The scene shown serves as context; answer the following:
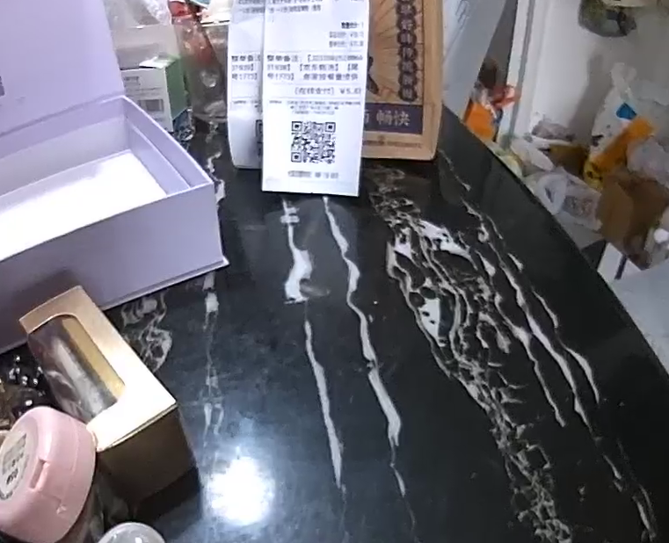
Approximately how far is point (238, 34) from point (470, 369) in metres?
0.295

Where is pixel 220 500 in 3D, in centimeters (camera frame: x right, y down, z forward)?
(-4.7, 9.4, 20.5)

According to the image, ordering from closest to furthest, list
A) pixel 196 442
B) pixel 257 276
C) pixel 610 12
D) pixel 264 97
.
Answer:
1. pixel 196 442
2. pixel 257 276
3. pixel 264 97
4. pixel 610 12

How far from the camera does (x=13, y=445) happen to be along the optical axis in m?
0.164

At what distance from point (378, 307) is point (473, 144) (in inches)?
10.59

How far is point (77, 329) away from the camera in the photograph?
0.735ft

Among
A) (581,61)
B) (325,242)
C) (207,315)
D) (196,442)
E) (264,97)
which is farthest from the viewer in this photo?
(581,61)

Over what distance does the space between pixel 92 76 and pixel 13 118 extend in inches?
3.01

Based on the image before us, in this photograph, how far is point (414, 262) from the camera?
34.2 centimetres

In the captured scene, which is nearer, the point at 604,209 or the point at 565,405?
the point at 565,405

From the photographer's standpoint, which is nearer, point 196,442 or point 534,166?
point 196,442

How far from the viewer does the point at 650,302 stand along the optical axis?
73.3 cm

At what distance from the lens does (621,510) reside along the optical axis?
0.679ft

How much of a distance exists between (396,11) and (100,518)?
37.9 centimetres

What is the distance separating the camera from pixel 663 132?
1.765m

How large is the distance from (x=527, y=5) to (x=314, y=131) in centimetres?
178.7

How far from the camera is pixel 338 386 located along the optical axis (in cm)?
25.8

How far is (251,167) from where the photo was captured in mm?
432

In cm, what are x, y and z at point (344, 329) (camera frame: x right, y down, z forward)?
(0.5, 3.1, 29.0)

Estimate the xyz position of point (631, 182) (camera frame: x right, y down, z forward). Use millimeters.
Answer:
(1021, -370, 1677)

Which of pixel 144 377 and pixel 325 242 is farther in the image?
pixel 325 242

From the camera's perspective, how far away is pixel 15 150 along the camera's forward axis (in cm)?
40.8

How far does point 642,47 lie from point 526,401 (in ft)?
7.096
